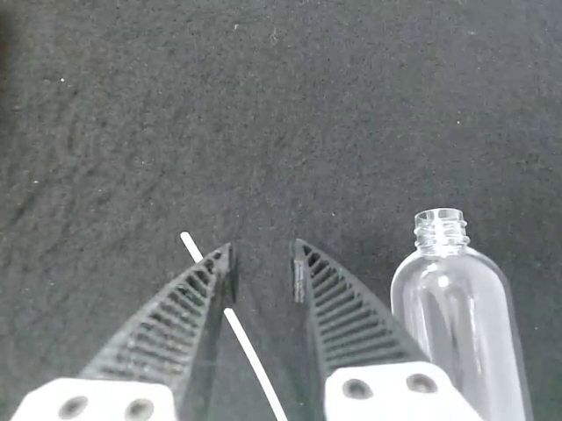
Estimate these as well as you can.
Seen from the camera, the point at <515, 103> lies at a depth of 20.0 cm.
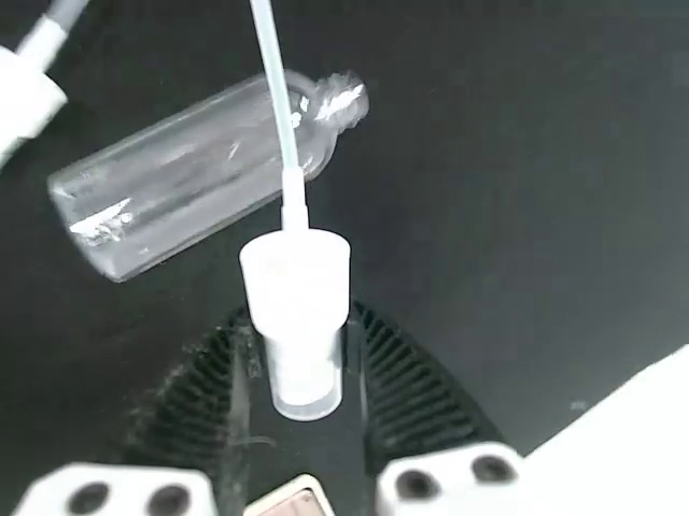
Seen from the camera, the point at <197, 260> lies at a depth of 21.1 cm.
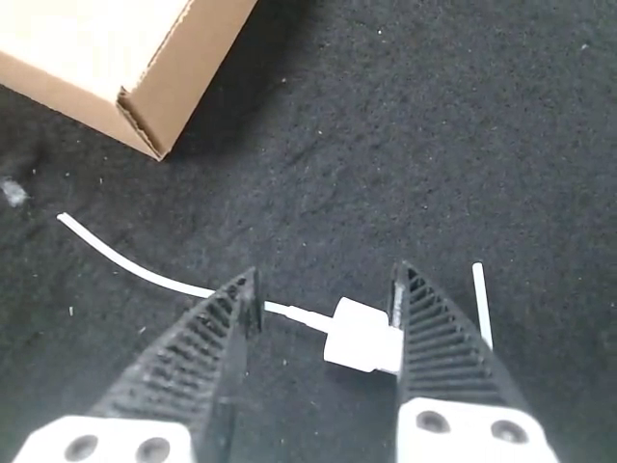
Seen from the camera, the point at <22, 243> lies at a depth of 17.2 cm.
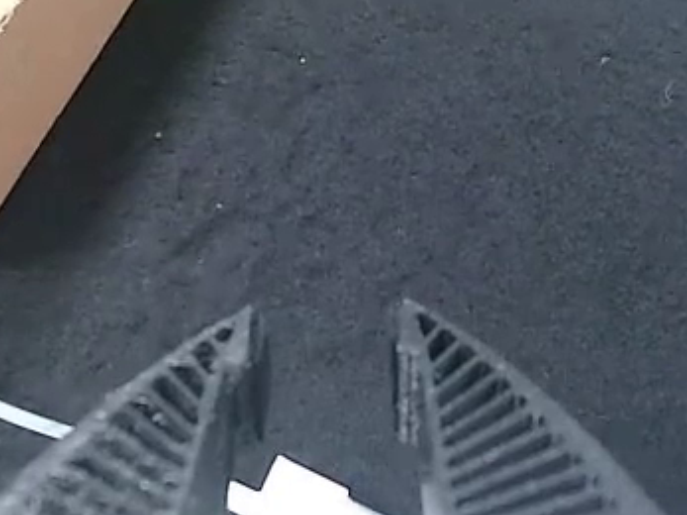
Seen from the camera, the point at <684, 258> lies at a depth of 28.4 cm.
